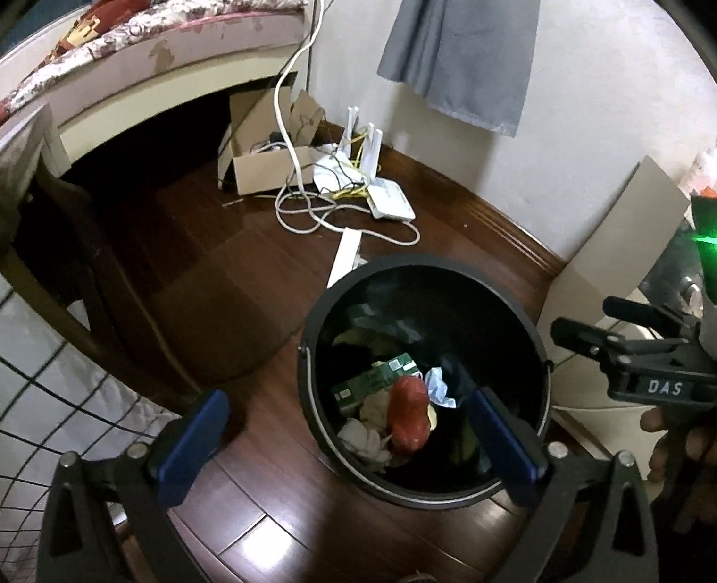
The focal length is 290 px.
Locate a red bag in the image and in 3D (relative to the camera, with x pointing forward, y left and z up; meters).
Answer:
(408, 414), at (0.339, -0.065, -0.155)

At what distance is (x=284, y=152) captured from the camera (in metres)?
0.630

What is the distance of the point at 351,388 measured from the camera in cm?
38.9

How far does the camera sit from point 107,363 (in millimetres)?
108

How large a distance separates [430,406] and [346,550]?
258 mm

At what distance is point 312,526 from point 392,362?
278 mm

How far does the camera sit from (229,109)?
68.7cm

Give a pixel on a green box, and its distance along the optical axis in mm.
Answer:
(372, 380), 399 mm

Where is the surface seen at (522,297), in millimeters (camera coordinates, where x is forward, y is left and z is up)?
(615, -396, -10)

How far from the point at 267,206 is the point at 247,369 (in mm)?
412

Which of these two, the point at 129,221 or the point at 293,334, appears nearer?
the point at 293,334

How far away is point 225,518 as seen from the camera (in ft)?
0.956

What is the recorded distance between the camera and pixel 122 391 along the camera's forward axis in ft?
0.397

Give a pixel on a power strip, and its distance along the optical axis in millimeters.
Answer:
[346, 259], 516 millimeters

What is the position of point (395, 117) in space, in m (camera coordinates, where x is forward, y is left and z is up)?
(0.698, -0.106, 0.485)

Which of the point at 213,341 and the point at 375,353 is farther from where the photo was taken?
the point at 213,341

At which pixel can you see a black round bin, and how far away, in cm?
(520, 323), 28.1 cm

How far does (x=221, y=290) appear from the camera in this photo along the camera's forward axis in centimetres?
51.5

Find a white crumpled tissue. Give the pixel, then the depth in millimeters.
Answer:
(363, 433), 338 millimeters

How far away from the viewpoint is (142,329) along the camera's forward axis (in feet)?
1.166

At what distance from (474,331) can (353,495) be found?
0.959ft

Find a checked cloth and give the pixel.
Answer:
(33,397)

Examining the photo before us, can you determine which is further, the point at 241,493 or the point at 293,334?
the point at 293,334
